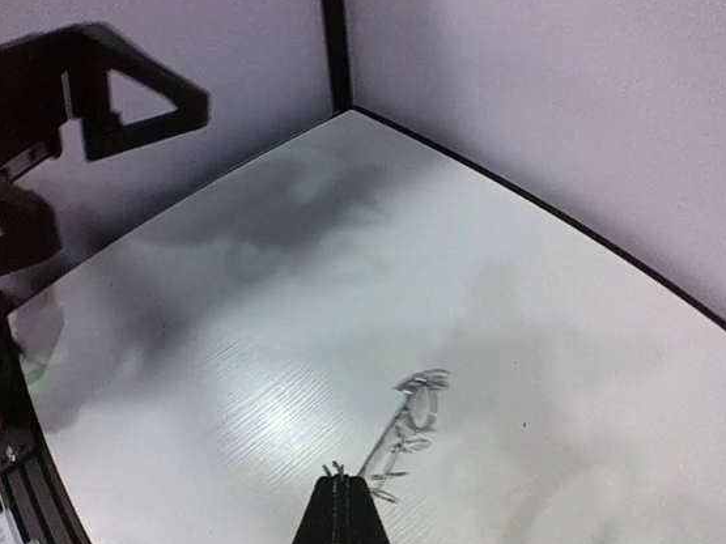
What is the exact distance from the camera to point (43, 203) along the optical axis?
9.1cm

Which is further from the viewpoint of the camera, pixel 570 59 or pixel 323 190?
pixel 323 190

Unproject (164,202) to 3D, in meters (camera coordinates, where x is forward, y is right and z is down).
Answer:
(0.689, -0.330, -0.116)

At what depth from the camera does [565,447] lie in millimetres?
391

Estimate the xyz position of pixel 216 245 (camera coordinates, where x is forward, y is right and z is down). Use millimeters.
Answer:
(594, -201, -37)

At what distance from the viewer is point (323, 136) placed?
0.76 m

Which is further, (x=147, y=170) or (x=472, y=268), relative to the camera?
(x=147, y=170)

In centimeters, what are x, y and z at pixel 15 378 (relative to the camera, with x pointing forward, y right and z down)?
(44.4, -44.5, 14.0)

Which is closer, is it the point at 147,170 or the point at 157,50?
the point at 157,50

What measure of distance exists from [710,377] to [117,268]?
2.609 feet

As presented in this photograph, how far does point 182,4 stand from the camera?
1.765 ft

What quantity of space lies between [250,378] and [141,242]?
29.8 cm

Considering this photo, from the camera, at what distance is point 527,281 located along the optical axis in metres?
0.53

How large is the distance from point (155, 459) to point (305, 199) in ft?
1.35

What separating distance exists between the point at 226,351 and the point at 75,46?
14.98 inches

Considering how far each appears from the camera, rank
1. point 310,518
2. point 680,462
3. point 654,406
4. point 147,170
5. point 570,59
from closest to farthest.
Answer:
point 310,518 → point 680,462 → point 654,406 → point 570,59 → point 147,170

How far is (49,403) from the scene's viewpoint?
431 millimetres

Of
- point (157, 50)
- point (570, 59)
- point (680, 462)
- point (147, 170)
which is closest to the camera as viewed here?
point (680, 462)

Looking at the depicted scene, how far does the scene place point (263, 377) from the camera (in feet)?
1.51

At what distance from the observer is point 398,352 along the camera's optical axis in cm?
47.5

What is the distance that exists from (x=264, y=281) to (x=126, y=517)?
0.32 meters

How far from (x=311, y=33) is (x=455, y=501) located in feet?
2.48

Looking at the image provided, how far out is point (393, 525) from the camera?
35.5 centimetres
